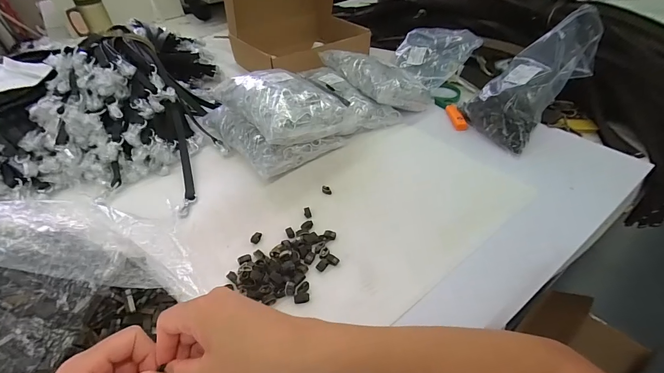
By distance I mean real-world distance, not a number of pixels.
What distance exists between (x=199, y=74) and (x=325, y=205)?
0.60 m

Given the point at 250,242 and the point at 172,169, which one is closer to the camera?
the point at 250,242

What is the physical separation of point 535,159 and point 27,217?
75.1 centimetres

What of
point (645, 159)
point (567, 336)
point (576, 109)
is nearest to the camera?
point (645, 159)

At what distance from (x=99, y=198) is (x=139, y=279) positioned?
23.8cm

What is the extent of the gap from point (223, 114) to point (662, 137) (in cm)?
83.6

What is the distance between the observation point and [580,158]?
561 mm

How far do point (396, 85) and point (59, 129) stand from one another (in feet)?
2.11

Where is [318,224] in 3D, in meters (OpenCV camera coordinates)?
(-0.021, 0.059, 0.497)

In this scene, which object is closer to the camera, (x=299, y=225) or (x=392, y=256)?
(x=392, y=256)

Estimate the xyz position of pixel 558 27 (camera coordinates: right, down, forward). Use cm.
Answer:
(40.0, -28.1, 57.1)

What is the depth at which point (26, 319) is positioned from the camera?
1.118 feet

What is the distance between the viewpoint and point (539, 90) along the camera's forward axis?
0.65m

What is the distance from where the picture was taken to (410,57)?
83.5 cm

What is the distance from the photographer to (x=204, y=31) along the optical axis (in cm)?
129.4

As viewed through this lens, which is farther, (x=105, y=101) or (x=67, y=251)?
(x=105, y=101)

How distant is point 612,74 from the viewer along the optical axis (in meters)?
0.72

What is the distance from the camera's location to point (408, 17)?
1.04 m

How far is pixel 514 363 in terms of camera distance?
0.29 m

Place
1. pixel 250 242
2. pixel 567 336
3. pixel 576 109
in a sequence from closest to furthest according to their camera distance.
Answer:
pixel 250 242
pixel 576 109
pixel 567 336

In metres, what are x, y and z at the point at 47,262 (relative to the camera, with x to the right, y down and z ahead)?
(-0.322, 0.086, 0.365)

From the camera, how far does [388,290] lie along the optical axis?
40.9 centimetres

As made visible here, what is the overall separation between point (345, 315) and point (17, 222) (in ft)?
1.30
